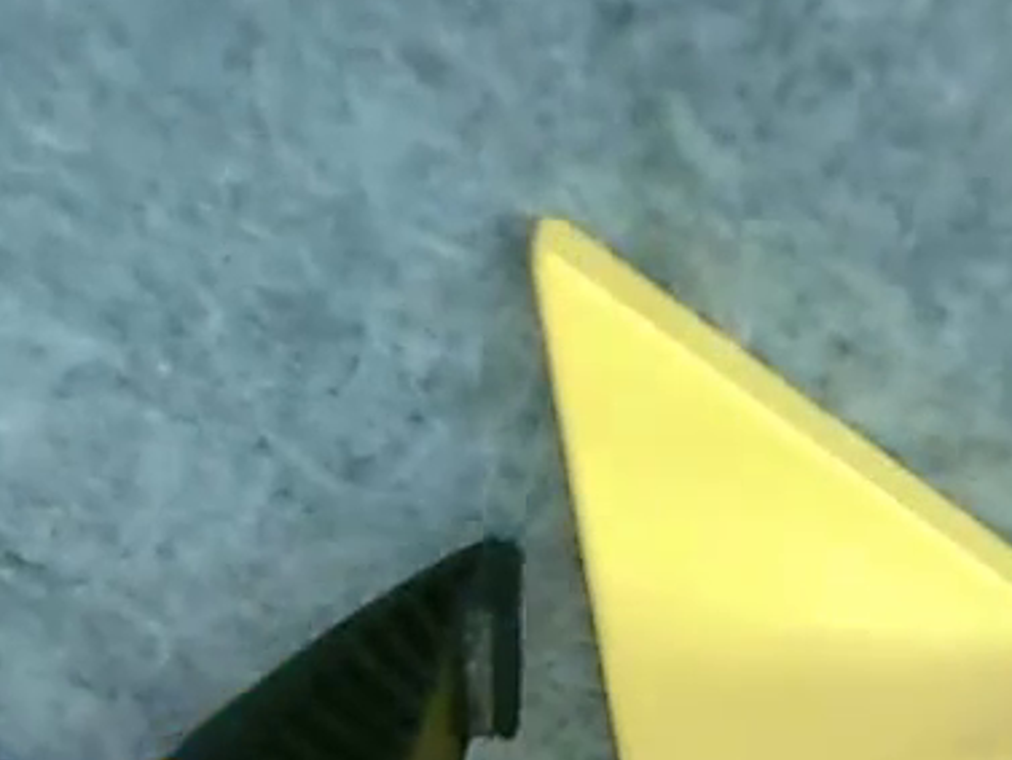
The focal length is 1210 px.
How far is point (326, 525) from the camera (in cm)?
12.2
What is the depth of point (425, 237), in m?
0.108
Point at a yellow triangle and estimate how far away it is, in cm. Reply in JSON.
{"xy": [833, 659], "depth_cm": 11.0}
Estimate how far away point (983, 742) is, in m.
0.112
